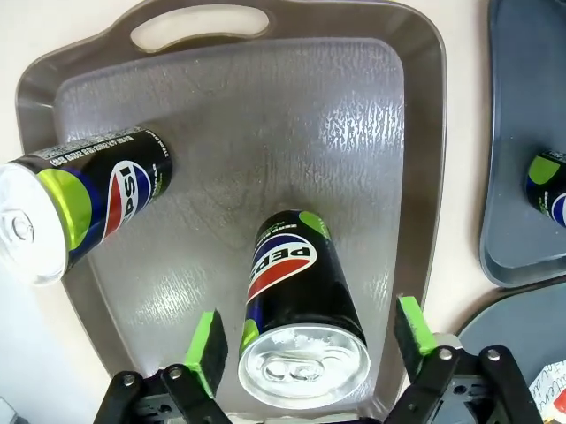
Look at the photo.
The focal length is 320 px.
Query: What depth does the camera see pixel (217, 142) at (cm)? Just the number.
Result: 19.9
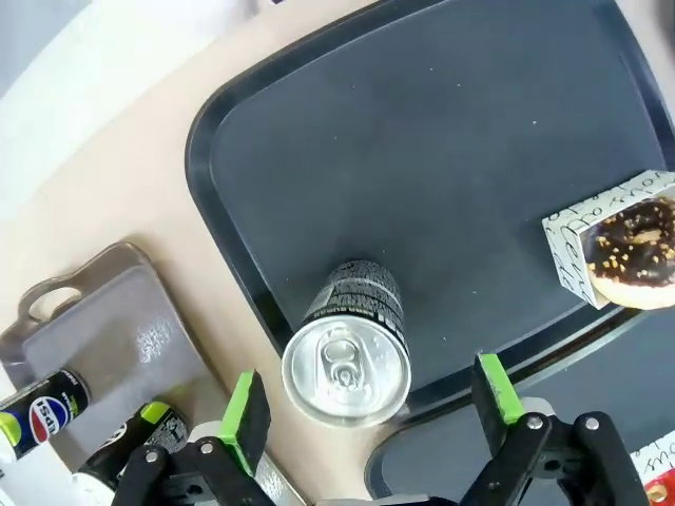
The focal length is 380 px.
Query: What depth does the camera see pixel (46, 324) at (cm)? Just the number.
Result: 27.0
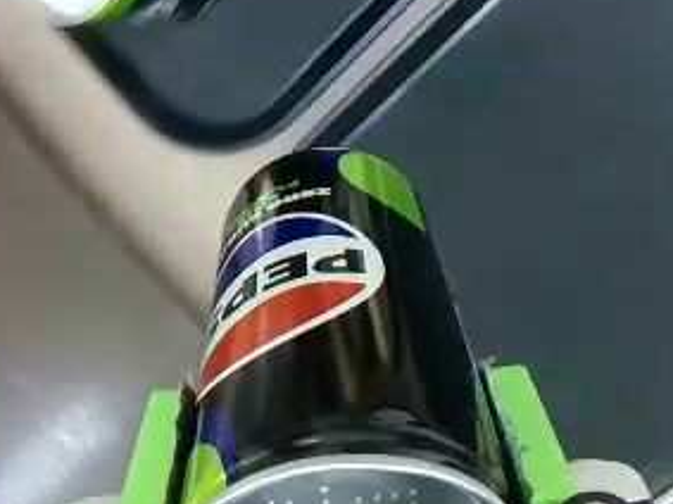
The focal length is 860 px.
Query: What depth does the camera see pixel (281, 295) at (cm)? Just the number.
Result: 17.1
